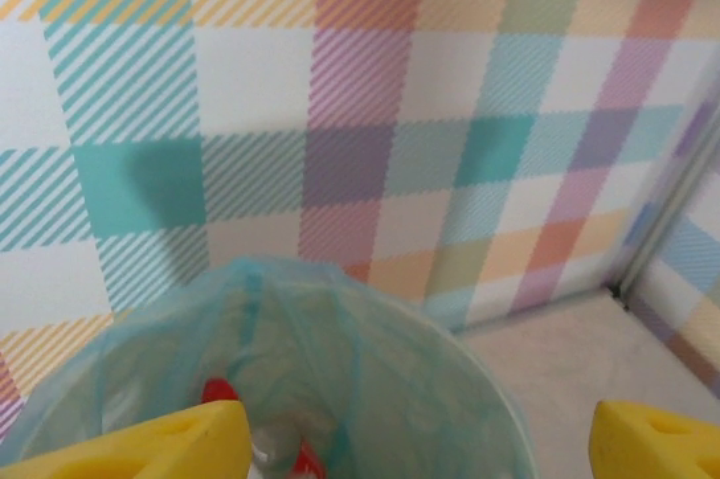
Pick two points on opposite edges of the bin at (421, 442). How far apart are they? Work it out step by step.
Actual size ≈ 25.7 cm
Edges: (84, 348), (528, 440)
Apparent size = √((528 - 84)² + (440 - 348)²) = 453 px
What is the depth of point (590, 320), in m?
0.833
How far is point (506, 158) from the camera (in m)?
0.597
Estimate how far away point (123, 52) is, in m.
0.347
